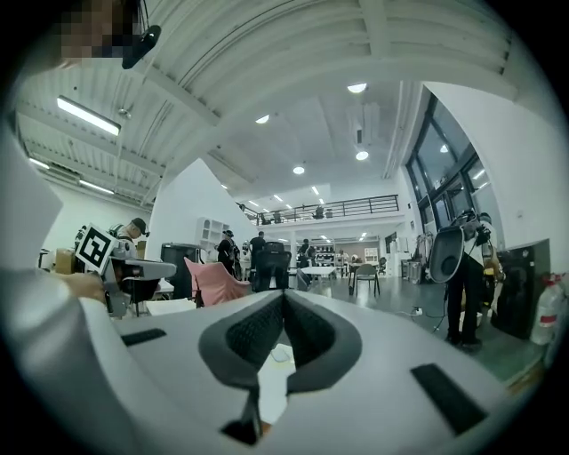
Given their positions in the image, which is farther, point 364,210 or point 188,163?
point 364,210

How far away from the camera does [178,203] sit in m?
2.63

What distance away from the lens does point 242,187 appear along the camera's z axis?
334.38 inches

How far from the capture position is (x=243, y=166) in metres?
6.69

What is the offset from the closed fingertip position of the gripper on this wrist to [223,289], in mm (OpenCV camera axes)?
(-629, 612, 1157)

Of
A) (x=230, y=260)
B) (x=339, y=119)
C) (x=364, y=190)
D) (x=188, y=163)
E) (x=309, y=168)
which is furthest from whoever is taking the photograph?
(x=309, y=168)

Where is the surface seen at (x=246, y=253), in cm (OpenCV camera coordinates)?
(-135.2, 100.2, 468.4)

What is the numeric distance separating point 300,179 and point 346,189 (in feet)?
8.22

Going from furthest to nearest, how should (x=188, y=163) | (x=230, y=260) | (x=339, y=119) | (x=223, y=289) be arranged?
(x=339, y=119), (x=230, y=260), (x=188, y=163), (x=223, y=289)

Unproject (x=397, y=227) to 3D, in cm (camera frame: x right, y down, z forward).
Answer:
(514.6, 4.9, 501.9)

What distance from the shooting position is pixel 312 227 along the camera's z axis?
6234mm

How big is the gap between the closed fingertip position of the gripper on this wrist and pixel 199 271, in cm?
143.8

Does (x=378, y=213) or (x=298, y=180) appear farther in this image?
(x=298, y=180)

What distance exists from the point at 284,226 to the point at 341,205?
297.6 cm

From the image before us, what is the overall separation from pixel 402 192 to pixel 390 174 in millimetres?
1105

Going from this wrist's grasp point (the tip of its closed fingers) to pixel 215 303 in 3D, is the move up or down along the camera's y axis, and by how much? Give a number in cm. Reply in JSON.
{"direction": "down", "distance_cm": 76.1}

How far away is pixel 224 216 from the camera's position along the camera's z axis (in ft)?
13.10

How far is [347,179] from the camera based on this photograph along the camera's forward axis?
6.11 metres

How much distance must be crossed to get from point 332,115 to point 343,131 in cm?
85.4

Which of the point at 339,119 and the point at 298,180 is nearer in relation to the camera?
the point at 339,119

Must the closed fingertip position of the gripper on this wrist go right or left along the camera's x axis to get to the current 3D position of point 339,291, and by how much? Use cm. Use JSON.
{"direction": "right", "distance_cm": 144.1}

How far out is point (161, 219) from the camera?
1.82m

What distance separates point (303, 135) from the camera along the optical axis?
15.593 feet

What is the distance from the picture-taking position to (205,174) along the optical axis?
346.0cm

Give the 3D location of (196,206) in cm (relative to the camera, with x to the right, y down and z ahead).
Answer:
(-227.8, -50.6, 312.9)

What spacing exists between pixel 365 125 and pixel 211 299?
18.650 ft

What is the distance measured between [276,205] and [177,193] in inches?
248.82
